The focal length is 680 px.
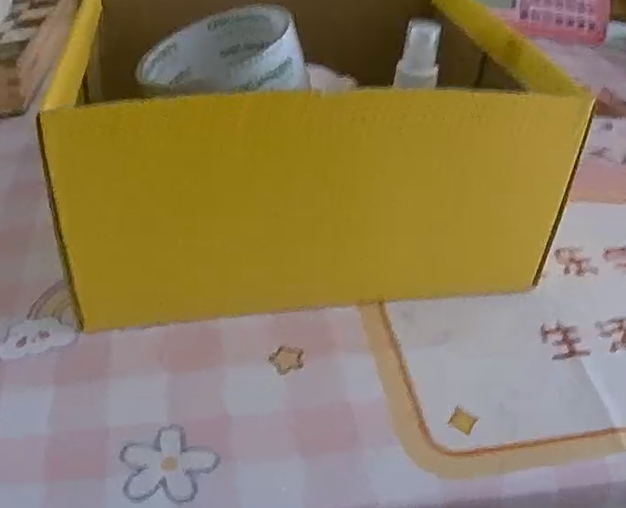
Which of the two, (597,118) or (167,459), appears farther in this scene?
(597,118)

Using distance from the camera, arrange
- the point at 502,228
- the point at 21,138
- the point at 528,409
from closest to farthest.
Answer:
the point at 528,409 → the point at 502,228 → the point at 21,138

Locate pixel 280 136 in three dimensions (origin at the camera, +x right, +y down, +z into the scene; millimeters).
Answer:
(-13, -48, 273)

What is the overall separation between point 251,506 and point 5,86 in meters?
0.40

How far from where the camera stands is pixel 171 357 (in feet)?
1.00

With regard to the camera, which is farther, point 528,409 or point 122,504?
point 528,409

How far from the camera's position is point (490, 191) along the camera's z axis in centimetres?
31.1

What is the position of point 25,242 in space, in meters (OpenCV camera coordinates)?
(-0.167, -0.012, 0.372)

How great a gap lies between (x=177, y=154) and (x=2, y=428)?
0.14 meters

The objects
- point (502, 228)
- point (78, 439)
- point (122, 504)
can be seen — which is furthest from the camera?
point (502, 228)

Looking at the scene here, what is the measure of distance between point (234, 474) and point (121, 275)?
0.10m

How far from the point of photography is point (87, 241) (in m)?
0.28

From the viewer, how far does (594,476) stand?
0.866 ft

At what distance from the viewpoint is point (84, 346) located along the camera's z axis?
12.17 inches

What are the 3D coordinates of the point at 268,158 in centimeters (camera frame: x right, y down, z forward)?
(-1.8, -3.9, 27.7)

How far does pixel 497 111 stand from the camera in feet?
0.93

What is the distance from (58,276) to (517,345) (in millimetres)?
242

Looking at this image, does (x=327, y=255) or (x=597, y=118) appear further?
(x=597, y=118)

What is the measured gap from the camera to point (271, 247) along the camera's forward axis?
1.009ft

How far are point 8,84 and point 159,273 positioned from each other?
288mm

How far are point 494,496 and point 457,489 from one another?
0.02 metres

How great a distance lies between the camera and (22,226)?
38.4 cm

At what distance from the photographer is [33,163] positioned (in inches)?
17.45
